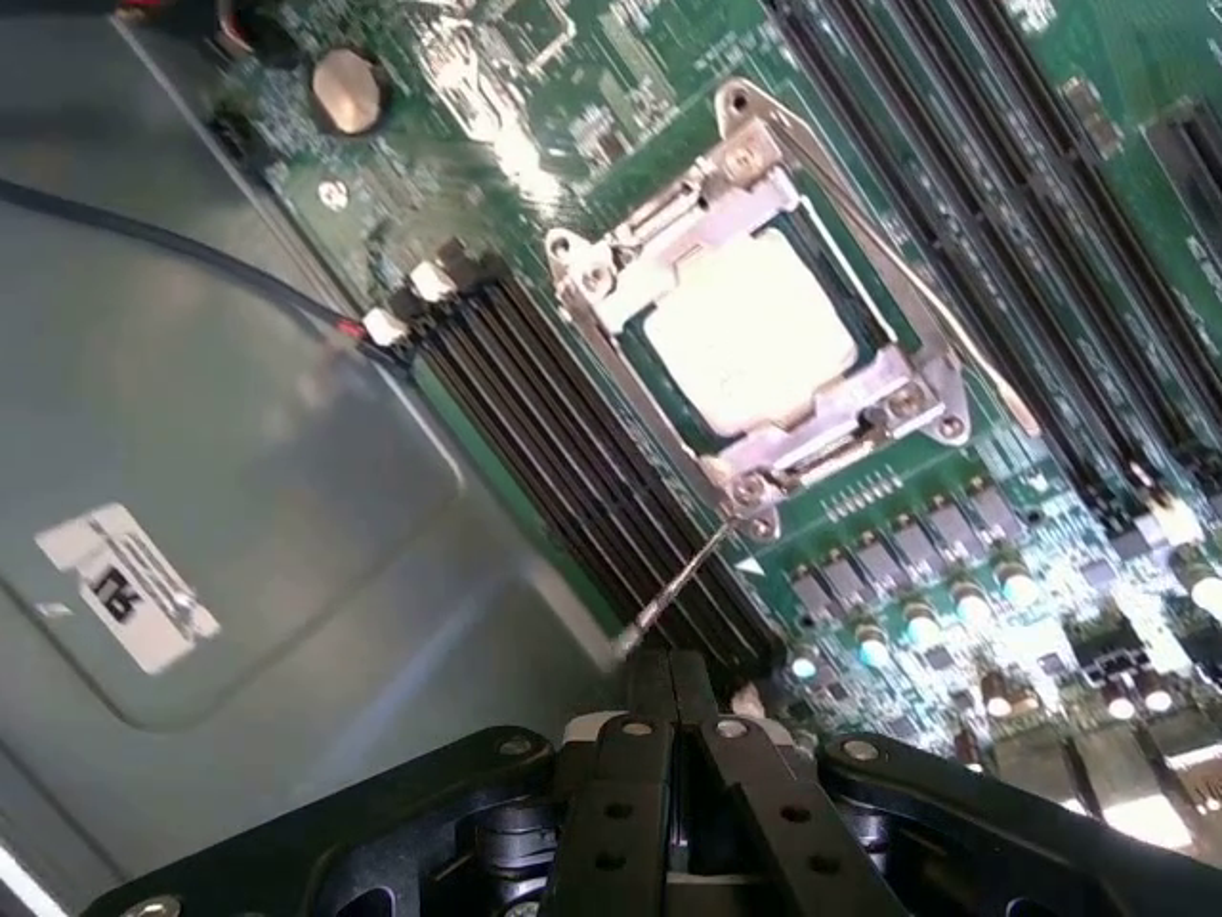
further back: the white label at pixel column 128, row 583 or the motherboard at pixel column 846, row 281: the motherboard
